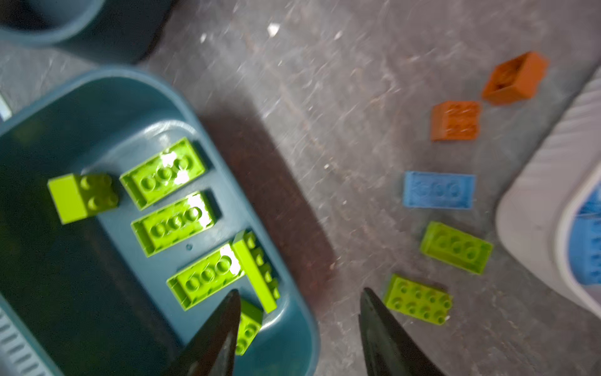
Q: Picture the camera frozen in place: which way must the orange-brown brick seen at (516, 77) move to reach the horizontal centre of the image?
A: Left
Q: Which way along the image's horizontal axis does the white container seen at (543, 200) need to go to meet the blue brick seen at (437, 191)? Reply with left or right.
A: Left
Q: To reach the lime green brick seen at (447, 244), which way would the white container seen at (543, 200) need to slide across the image, right or left?
A: Left
Q: To bring the lime green brick seen at (447, 244) over to the orange-brown brick seen at (516, 77), does the robot need to move it down or up in the image?
A: Up
Q: Is the lime green brick seen at (447, 244) too big across to fit between gripper fingers set to 0.7 inches? (yes/no)
A: Yes
Q: Up or down in the image: which way must the white container seen at (543, 200) move to reach the orange-brown brick seen at (516, 77)?
A: Up
Q: Which direction on screen, down or up, brings the blue brick seen at (437, 191) to the orange-brown brick seen at (516, 77)?
A: Up
